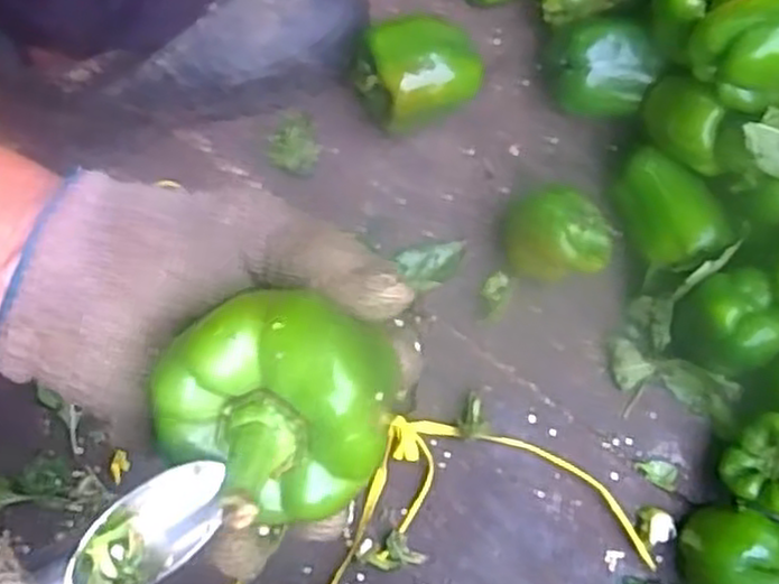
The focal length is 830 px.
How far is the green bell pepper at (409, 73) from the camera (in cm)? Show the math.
Edges: (357, 92), (469, 37)
Real size ≈ 9.2 cm
Apparent size = √((469 - 357)² + (92 - 37)²) = 125 px
Distance = focal length · real size / apparent size = 830 · 9.2 / 125 = 61.1 cm
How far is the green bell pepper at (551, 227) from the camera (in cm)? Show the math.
Edges: (503, 232), (613, 233)
Real size ≈ 7.8 cm
Apparent size = √((613 - 503)² + (233 - 232)²) = 110 px
Distance = focal length · real size / apparent size = 830 · 7.8 / 110 = 58.9 cm
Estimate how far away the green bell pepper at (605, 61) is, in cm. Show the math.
Edges: (547, 65), (663, 65)
Real size ≈ 8.6 cm
Apparent size = 663 - 547 = 116 px
Distance = focal length · real size / apparent size = 830 · 8.6 / 116 = 61.5 cm
